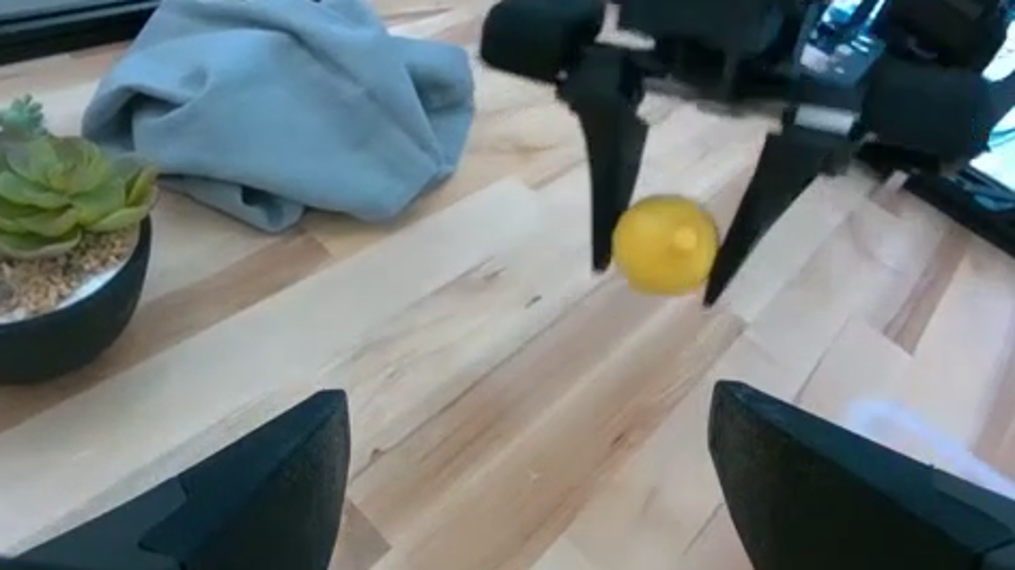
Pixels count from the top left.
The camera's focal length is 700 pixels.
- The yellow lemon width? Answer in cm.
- 4.1 centimeters
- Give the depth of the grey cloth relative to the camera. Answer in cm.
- 36.5 centimeters
